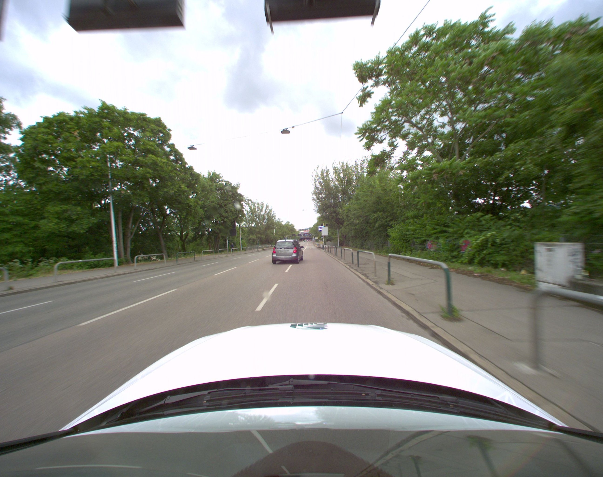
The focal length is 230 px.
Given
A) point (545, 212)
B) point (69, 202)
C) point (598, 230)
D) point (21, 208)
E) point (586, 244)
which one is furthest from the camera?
point (69, 202)

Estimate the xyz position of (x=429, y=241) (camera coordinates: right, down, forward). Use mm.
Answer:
(7425, 286, 13588)

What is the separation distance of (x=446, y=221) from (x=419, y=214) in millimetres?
4876

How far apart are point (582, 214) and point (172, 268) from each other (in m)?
18.2

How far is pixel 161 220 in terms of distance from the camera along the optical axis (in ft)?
94.5

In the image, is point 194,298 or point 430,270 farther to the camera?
point 430,270

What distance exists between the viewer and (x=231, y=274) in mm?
10244

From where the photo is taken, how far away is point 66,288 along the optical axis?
8.71 meters

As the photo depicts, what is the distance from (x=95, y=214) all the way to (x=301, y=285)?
20.5m

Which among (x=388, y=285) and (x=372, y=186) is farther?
(x=372, y=186)

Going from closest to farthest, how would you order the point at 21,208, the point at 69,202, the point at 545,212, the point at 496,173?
the point at 545,212 < the point at 496,173 < the point at 21,208 < the point at 69,202

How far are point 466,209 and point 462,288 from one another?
31.0 ft

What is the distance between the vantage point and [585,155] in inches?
215

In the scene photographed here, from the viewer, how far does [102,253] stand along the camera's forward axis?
54.9ft

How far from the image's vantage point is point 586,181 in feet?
18.6

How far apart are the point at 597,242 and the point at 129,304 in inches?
468

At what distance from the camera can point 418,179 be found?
10361mm

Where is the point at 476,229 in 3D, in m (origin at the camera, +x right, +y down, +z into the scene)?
(7.54, -0.34, 9.96)

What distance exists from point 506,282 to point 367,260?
27.2ft

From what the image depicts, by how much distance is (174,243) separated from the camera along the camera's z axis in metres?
28.9

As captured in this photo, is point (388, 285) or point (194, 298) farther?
point (388, 285)

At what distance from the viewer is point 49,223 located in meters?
14.9

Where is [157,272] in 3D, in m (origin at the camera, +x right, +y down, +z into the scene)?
(-8.50, 2.00, 12.97)
